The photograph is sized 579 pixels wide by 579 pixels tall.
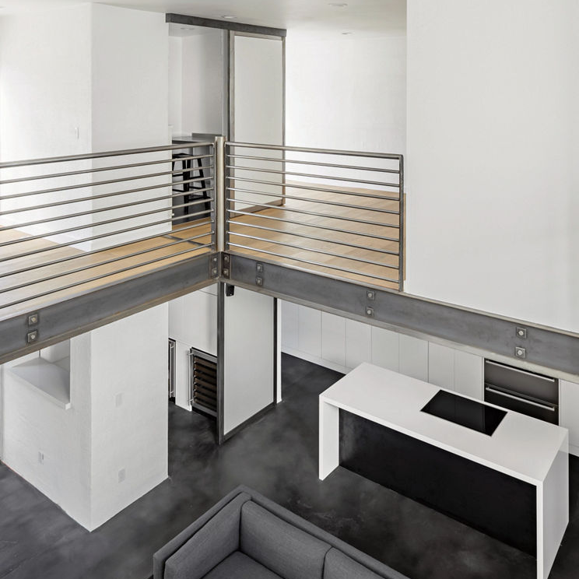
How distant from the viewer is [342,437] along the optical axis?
6427 mm

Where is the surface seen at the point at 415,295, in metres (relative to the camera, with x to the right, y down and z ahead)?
(0.85, 0.04, 4.23)

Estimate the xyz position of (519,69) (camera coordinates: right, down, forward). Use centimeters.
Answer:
(132, -126, 367)

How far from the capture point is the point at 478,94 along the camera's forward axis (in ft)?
12.6

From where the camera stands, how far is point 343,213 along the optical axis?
699 centimetres

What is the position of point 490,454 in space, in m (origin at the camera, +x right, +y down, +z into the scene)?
(1.61, 1.33, 5.02)

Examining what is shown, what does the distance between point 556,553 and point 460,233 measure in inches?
123

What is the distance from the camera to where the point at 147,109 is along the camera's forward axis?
5.62m

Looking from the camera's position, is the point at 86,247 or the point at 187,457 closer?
the point at 86,247

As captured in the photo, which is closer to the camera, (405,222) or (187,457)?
(405,222)

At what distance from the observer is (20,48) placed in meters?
5.93

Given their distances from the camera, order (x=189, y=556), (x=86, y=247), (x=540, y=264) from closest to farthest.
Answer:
1. (x=540, y=264)
2. (x=189, y=556)
3. (x=86, y=247)

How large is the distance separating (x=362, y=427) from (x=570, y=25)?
13.0ft

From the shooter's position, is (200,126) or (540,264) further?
(200,126)

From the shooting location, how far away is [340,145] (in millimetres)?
8934

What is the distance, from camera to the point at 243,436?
7174mm

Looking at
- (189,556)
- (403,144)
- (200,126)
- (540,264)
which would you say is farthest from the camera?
(403,144)

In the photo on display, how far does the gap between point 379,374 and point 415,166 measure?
2836mm

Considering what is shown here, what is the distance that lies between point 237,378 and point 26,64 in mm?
3823

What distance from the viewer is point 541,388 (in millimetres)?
6559

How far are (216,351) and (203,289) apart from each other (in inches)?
28.3

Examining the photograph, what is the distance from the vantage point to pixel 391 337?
780 centimetres

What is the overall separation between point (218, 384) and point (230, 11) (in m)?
3.73
